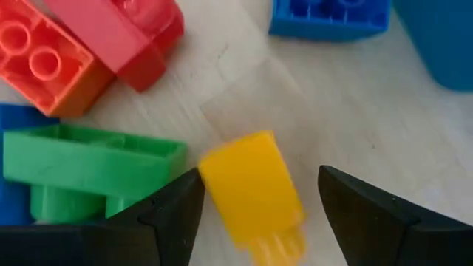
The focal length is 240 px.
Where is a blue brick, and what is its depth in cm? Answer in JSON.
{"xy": [334, 21], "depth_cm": 10.0}
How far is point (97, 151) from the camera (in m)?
0.095
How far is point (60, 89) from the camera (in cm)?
10.3
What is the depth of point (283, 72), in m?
0.125
